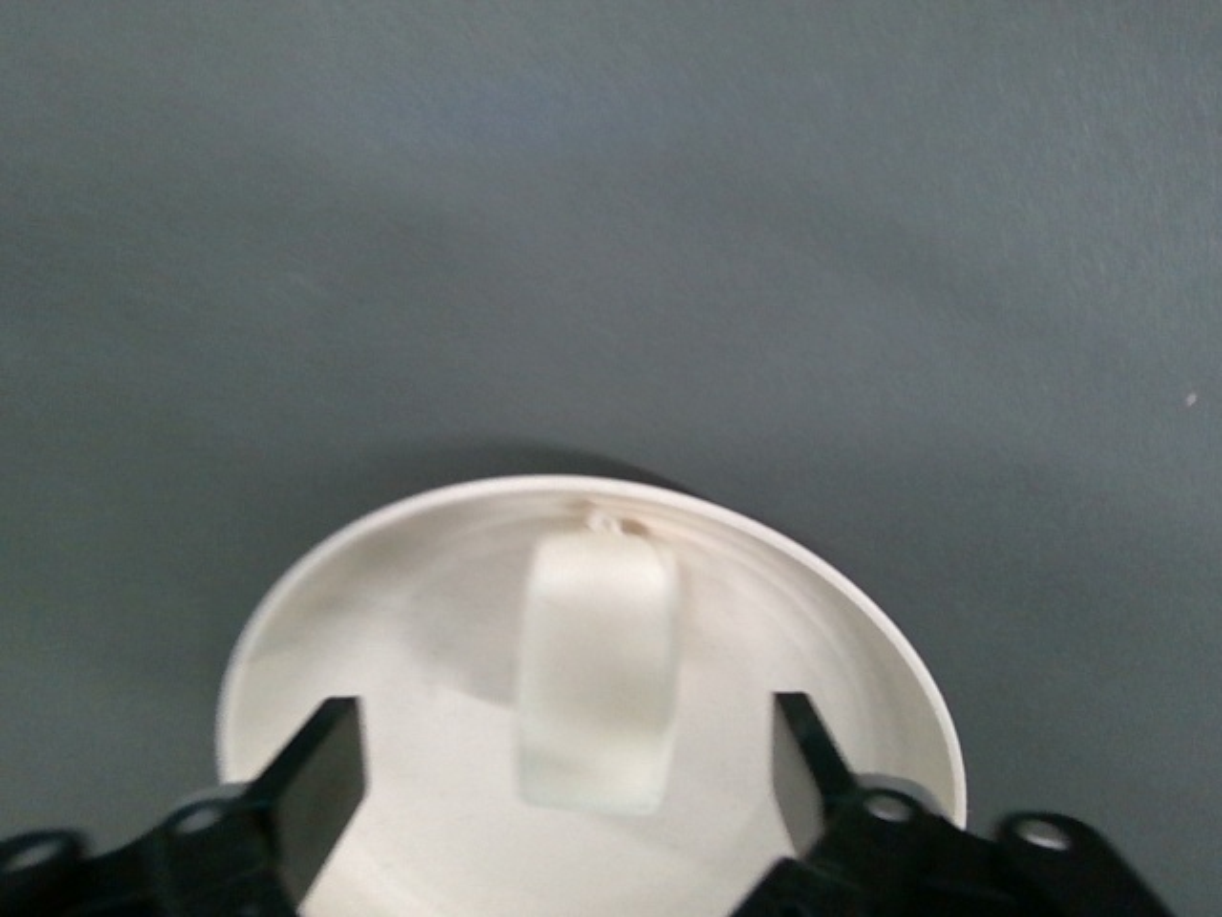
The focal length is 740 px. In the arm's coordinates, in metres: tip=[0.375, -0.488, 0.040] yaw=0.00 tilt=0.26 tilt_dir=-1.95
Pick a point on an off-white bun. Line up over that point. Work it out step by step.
Off-white bun: pixel (598, 671)
Going straight down, the gripper lands at: (582, 696)
Error right in the image: about 0.004 m
Error up in the image: about 0.006 m
Image right, in the arm's axes = (cos(yaw), sin(yaw)) = (cos(0.00), sin(0.00)) = (1.000, 0.000)
Image up, in the arm's axes = (-sin(yaw), cos(yaw)) = (0.000, 1.000)
Move = error right * image right + error up * image up = 0.004 * (1.000, 0.000) + 0.006 * (0.000, 1.000) = (0.004, 0.006) m
Target = tip + move = (0.375, -0.488) + (0.004, 0.006) = (0.379, -0.482) m
Distance to move = sqrt(0.004^2 + 0.006^2) = 0.007 m
Already lined up (within 0.02 m)? 0.007 < 0.02, so yes
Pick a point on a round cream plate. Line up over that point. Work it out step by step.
Round cream plate: pixel (382, 595)
Going straight down, the gripper lands at: (582, 696)
Error right in the image: about -0.058 m
Error up in the image: about 0.014 m
Image right, in the arm's axes = (cos(yaw), sin(yaw)) = (cos(0.00), sin(0.00)) = (1.000, 0.000)
Image up, in the arm's axes = (-sin(yaw), cos(yaw)) = (0.000, 1.000)
Move = error right * image right + error up * image up = -0.058 * (1.000, 0.000) + 0.014 * (0.000, 1.000) = (-0.058, 0.014) m
Target = tip + move = (0.375, -0.488) + (-0.058, 0.014) = (0.317, -0.474) m
Distance to move = sqrt((-0.058)^2 + 0.014^2) = 0.060 m
Already lined up (within 0.02 m)? 0.060 >= 0.02, so no
